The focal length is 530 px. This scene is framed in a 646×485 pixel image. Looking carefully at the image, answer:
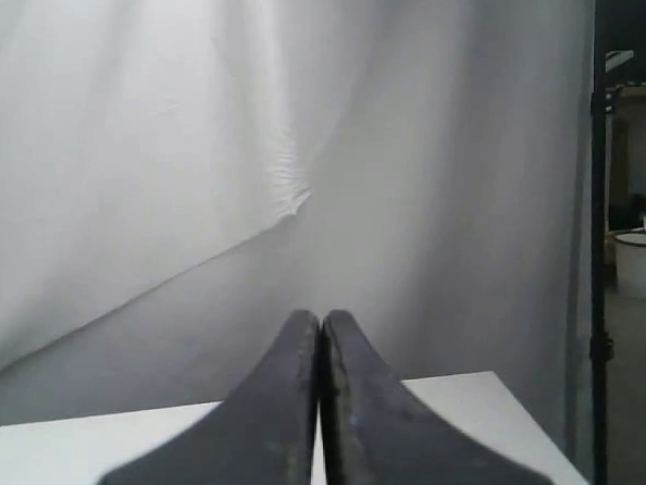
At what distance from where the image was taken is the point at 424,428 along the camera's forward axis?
71mm

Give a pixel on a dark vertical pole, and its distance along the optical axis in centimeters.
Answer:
[599,249], 84.3 centimeters

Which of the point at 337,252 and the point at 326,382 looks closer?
the point at 326,382

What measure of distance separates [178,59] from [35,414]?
23.96 inches

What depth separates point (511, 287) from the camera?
2.889 feet

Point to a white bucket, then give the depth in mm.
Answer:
[638, 264], 2518 mm

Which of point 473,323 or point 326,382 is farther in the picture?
point 473,323

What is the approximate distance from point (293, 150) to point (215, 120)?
0.124 metres

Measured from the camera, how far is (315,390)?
9.8 centimetres

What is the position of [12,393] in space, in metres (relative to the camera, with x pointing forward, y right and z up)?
(0.861, -0.495, -0.240)

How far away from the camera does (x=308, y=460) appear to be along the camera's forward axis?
2.50 inches

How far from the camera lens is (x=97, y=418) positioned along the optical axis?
2.192 feet

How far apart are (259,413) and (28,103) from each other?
844 mm

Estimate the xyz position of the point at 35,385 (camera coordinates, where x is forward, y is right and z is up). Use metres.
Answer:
(0.863, -0.460, -0.228)

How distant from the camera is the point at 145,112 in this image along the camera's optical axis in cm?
79.0

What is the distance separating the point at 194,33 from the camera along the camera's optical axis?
2.504 ft

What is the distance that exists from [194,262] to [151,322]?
0.398 feet

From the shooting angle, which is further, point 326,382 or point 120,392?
point 120,392

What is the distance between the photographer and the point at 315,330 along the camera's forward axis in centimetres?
10.5
